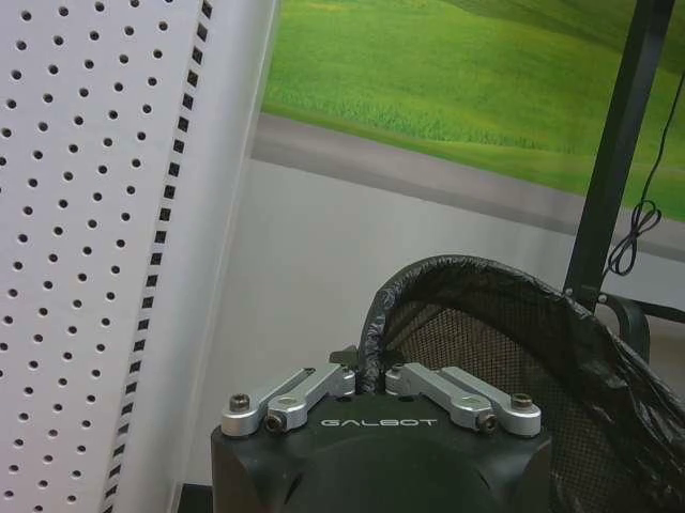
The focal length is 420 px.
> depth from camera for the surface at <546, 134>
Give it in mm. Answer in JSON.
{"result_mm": 853}
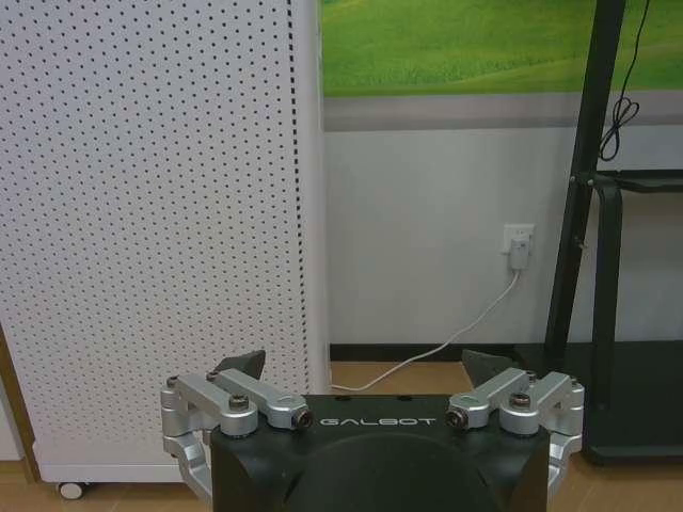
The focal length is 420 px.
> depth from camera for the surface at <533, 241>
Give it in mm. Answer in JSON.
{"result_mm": 1174}
